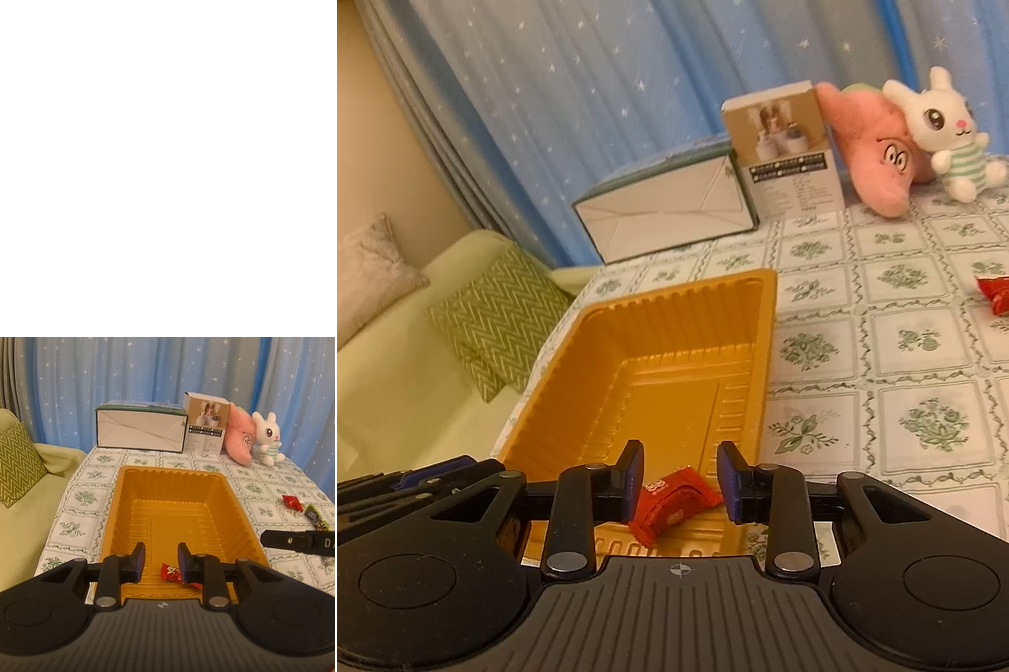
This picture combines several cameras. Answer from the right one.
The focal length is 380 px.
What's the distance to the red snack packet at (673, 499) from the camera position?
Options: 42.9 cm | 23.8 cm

23.8 cm

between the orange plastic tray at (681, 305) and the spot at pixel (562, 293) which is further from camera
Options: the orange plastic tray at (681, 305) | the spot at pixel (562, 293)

the spot at pixel (562, 293)

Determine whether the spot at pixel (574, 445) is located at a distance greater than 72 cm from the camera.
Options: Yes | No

No

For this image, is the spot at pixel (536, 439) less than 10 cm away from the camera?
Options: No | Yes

No

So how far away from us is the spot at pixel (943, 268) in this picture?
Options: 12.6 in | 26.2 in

12.6 in

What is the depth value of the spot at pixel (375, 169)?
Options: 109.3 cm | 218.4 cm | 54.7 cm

109.3 cm

